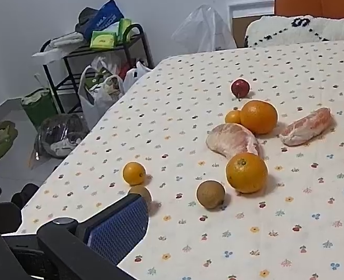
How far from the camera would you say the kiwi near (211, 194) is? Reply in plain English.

359 millimeters, roughly.

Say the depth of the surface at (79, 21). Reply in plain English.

Roughly 2137 millimeters from the viewpoint.

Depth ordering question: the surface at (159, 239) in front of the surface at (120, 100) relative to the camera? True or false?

true

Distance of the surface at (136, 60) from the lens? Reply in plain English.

It's about 2146 millimeters away.

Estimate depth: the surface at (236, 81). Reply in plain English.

The surface at (236, 81) sits about 538 millimeters away.

